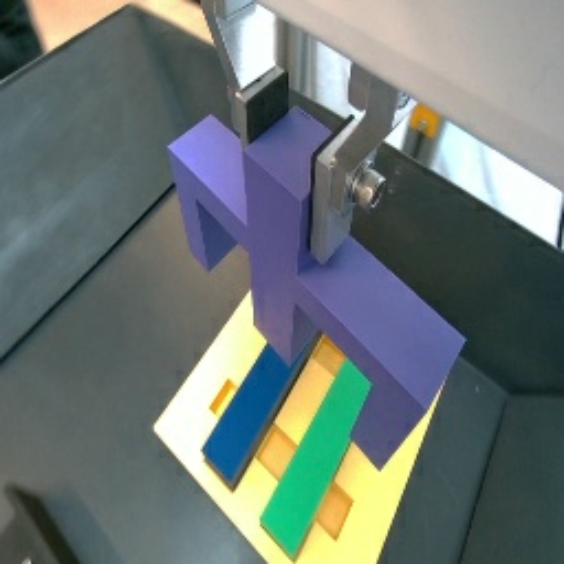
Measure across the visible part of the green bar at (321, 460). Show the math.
Actual size ≈ 3.6 cm
Endpoints: (298, 448), (335, 467)
Size in the image = √((335 - 298)² + (467 - 448)²) = 42 px
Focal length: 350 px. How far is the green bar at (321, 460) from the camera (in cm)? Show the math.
Depth = focal length × actual size / size in the image = 350 × 3.6 / 42 = 30.0 cm
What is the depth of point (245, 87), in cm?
12.8
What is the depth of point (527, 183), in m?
0.420
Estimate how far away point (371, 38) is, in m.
0.072
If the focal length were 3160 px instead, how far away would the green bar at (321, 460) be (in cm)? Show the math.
Depth = focal length × actual size / size in the image = 3160 × 3.6 / 42 = 270.9 cm
